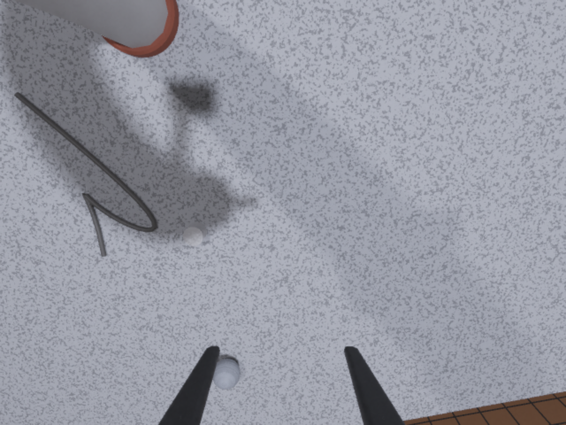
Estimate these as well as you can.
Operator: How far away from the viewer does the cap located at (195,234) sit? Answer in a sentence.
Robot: From where the picture was taken, the cap located at (195,234) is about 17 inches away.
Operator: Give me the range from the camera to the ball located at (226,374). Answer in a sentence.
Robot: Relative to the camera, the ball located at (226,374) sits at a depth of 18 inches.
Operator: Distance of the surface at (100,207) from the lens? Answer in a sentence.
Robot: Measured from the camera, the surface at (100,207) is 17 inches away.
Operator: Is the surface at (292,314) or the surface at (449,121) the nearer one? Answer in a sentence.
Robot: Looking at the surface at (292,314) and the surface at (449,121), what sits nearer the lens is the surface at (449,121).
